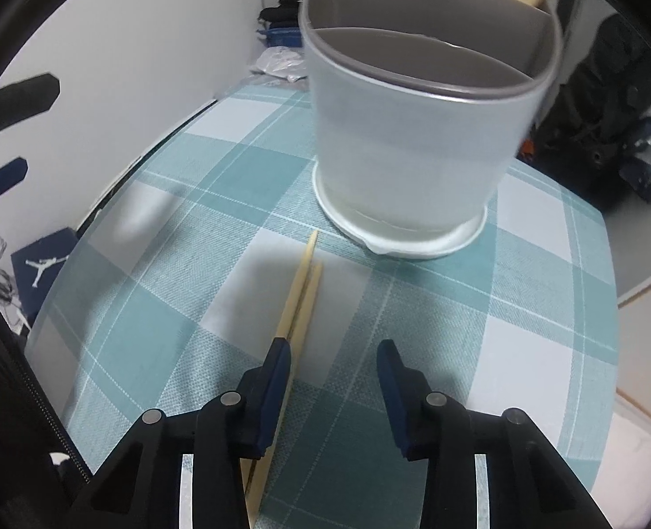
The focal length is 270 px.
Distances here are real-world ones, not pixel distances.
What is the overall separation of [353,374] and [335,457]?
0.139 ft

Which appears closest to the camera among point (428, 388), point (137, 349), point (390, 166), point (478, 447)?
point (478, 447)

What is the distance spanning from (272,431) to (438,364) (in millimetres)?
90

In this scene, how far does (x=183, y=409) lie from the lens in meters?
0.113

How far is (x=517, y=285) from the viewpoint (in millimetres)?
143

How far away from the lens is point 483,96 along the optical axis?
6.3 centimetres

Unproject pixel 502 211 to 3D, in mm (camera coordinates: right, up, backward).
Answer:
(134, 42, -174)

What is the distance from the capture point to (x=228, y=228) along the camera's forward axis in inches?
6.58

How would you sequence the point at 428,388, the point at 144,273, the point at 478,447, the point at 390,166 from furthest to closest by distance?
the point at 144,273
the point at 390,166
the point at 428,388
the point at 478,447

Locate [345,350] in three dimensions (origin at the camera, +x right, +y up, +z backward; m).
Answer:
(0.010, -0.042, -0.129)

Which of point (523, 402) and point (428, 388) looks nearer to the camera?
point (428, 388)

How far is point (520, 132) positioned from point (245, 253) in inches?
6.03

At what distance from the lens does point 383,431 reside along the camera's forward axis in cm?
10.9

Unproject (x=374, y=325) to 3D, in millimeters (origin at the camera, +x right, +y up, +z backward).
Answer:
(25, -31, -135)

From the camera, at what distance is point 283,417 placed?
0.113 meters

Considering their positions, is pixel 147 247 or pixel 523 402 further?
pixel 147 247

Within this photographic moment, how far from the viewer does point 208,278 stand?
15.0 cm

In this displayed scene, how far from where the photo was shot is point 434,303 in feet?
0.460

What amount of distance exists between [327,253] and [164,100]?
3.375 feet

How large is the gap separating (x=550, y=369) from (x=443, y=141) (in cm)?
14.6

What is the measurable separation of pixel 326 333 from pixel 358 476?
7.4 cm

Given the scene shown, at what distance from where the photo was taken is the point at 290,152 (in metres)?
0.204

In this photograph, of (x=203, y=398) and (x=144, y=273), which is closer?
(x=203, y=398)
